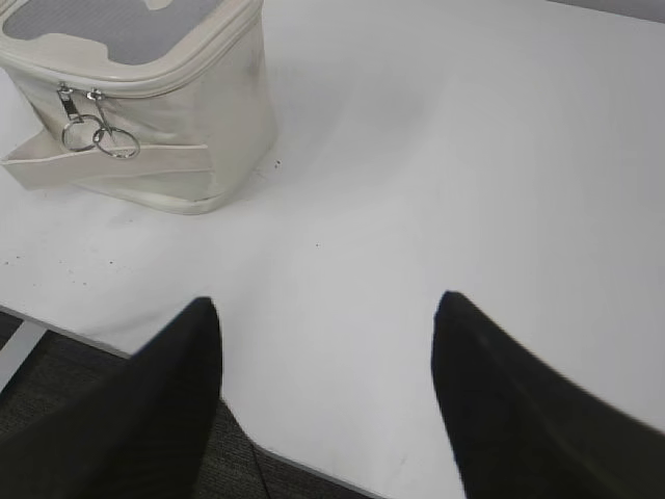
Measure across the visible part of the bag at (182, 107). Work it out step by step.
True span ≈ 17.7 cm
Edges: (32, 107), (271, 107)
Span in pixels = 271 - 32 = 239 px
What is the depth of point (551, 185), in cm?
44.4
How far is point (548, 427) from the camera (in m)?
0.07
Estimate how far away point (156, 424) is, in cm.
7.9
